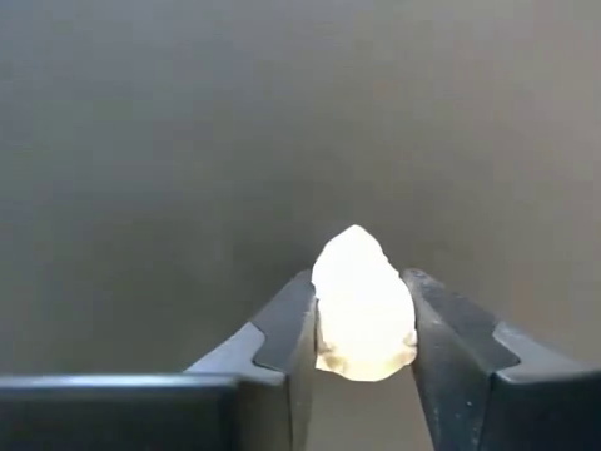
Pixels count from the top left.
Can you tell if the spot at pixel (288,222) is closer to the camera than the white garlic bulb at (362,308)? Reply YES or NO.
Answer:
NO
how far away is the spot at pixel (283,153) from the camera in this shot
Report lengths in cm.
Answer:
11 centimetres
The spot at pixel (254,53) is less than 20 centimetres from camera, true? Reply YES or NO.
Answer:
YES
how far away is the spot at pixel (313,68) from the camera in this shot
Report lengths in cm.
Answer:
11 centimetres
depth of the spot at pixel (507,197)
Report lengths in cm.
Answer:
12 centimetres
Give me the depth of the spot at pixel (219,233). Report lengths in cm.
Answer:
12 centimetres
